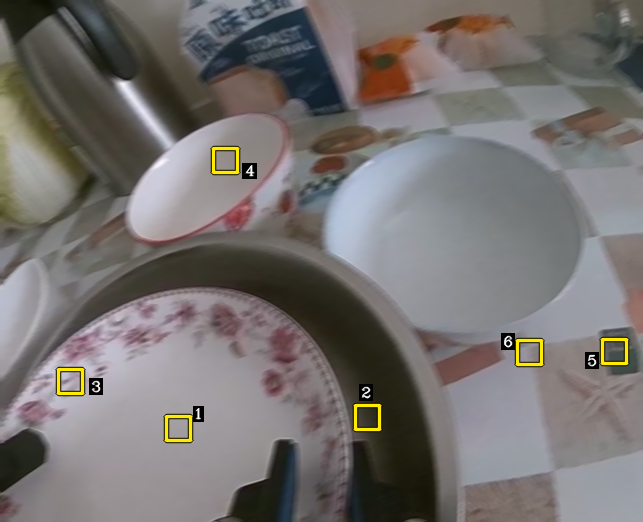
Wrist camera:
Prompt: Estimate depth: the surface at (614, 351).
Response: 15.4 cm

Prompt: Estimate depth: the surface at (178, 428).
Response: 15.6 cm

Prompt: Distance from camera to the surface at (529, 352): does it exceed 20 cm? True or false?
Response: false

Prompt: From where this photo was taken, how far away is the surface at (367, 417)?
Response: 12.3 cm

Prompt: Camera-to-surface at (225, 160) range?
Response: 27.2 cm

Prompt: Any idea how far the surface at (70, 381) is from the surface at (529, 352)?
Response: 23.0 cm

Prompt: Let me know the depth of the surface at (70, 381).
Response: 16.8 cm

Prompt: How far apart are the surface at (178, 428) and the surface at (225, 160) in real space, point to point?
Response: 18.6 cm

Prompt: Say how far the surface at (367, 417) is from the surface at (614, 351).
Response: 13.4 cm

